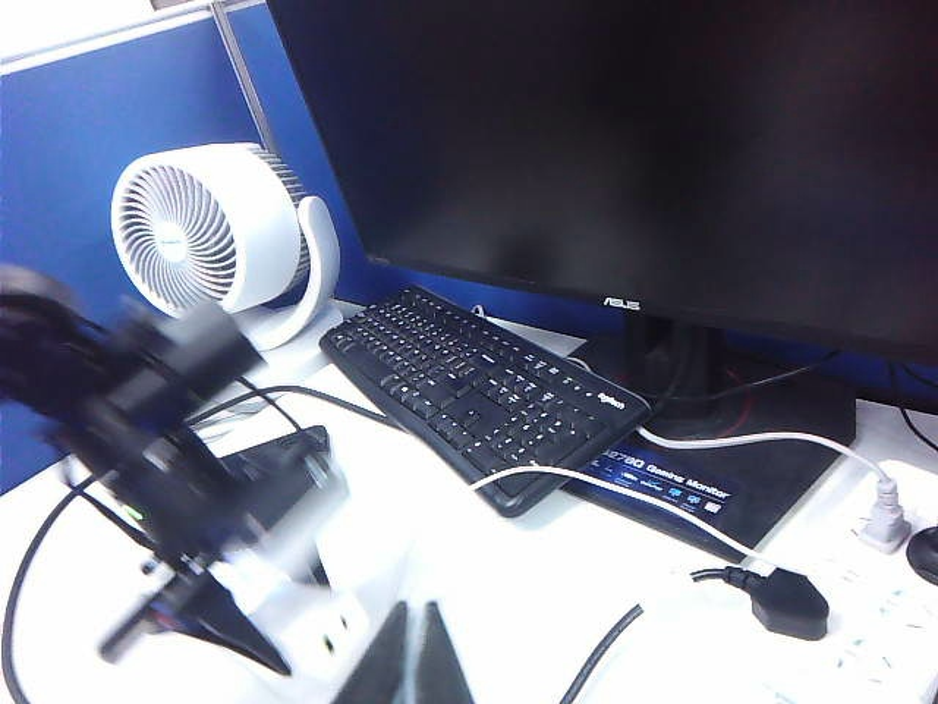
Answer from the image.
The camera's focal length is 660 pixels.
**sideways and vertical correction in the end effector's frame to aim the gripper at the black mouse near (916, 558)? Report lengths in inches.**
Right by 10.0 inches, then down by 8.5 inches.

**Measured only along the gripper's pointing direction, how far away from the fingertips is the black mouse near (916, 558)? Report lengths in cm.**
Approximately 20.4 centimeters.

